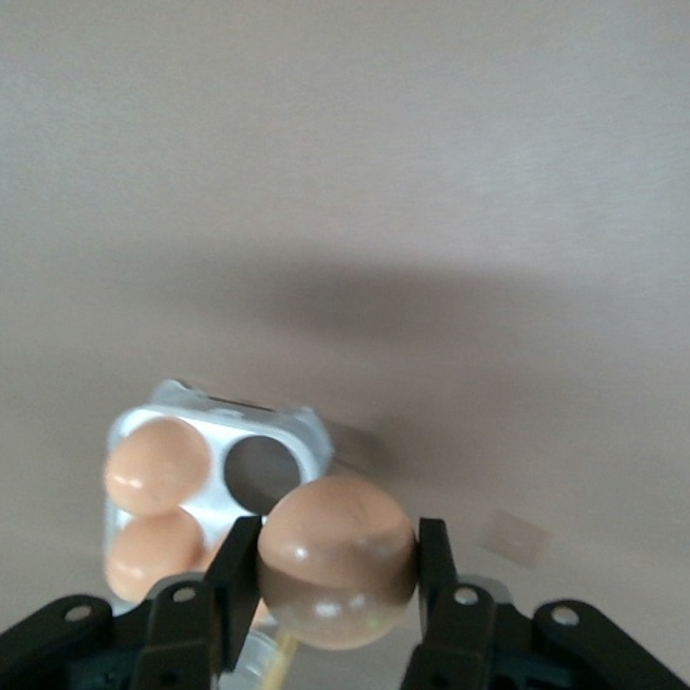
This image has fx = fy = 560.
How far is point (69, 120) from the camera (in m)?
0.270
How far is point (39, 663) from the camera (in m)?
0.096
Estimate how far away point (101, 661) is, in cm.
10.3
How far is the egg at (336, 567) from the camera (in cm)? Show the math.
Actual size ≈ 4.2 cm
Endpoints: (333, 476), (339, 648)
Apparent size = √((339 − 333)² + (648 − 476)²) = 172 px
Distance from the camera = focal length × actual size ÷ apparent size = 560 × 4.2 ÷ 172 = 13.7 cm
